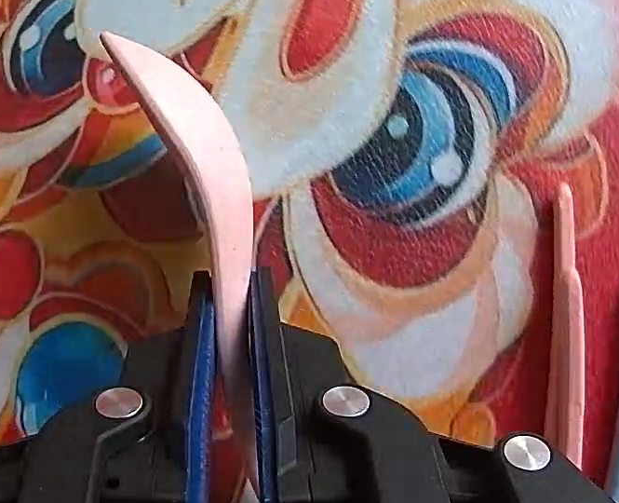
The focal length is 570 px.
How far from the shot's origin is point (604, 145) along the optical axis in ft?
0.429

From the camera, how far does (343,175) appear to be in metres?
0.137

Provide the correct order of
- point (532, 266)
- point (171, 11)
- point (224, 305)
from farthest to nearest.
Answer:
point (171, 11), point (532, 266), point (224, 305)

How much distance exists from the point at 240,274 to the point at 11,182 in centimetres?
8.2

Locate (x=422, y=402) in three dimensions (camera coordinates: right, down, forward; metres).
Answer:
(0.026, 0.035, 0.126)

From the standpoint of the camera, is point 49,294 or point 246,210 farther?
point 49,294

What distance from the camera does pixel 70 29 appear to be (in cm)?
15.4

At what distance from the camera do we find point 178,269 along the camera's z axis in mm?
138

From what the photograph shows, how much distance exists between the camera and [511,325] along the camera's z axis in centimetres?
12.7

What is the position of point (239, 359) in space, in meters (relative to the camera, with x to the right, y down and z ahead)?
(-0.013, 0.021, 0.108)

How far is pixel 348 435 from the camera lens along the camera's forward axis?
79 millimetres

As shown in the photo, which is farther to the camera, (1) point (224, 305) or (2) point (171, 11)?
(2) point (171, 11)

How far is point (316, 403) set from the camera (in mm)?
83

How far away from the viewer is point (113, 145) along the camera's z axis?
0.145m

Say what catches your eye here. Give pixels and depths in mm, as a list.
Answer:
- pink stick (567, 310): 117 mm
- pink spoon (195, 161): 109 mm

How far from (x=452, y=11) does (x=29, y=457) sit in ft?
0.458

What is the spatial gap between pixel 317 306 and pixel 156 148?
0.058 meters

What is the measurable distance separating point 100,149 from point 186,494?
0.342ft
